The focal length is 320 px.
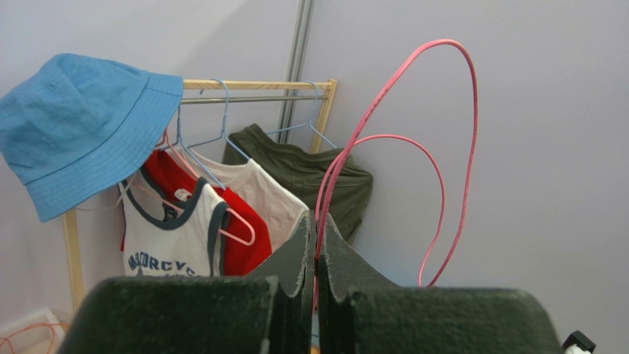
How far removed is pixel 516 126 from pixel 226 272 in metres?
0.62

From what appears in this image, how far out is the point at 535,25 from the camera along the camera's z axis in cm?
57.3

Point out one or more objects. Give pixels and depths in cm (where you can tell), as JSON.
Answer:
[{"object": "wooden rack", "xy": [259, 84], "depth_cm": 64.6}, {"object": "blue hat", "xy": [73, 126], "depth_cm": 38.8}, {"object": "pink cable", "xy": [475, 98]}]

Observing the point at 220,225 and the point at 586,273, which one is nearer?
the point at 220,225

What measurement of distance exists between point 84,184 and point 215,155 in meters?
0.47

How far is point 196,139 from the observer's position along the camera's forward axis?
2.591ft

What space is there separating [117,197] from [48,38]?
0.32 meters

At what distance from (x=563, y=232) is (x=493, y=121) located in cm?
25.4

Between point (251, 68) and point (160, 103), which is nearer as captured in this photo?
point (160, 103)

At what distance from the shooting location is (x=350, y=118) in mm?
854

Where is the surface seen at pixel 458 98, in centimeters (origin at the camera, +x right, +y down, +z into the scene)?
(29.9, -17.5, 67.9)

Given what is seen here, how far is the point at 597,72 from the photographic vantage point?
53.3 centimetres

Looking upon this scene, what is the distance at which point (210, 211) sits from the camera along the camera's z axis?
489 mm

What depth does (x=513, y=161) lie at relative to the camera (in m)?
0.64

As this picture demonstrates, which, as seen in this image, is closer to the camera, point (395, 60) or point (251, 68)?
point (395, 60)

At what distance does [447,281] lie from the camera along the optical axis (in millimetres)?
780

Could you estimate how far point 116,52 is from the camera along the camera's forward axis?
0.58 meters

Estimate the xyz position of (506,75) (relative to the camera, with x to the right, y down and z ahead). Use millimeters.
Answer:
(366, -204, 616)
